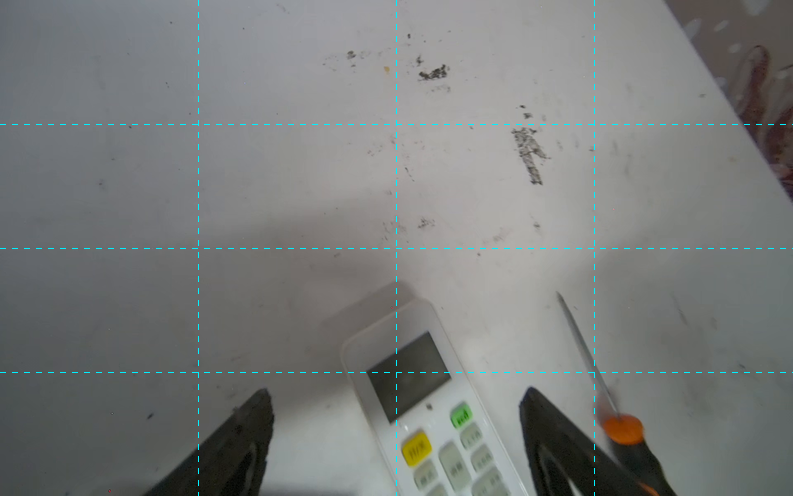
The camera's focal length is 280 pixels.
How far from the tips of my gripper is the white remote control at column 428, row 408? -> 51 mm
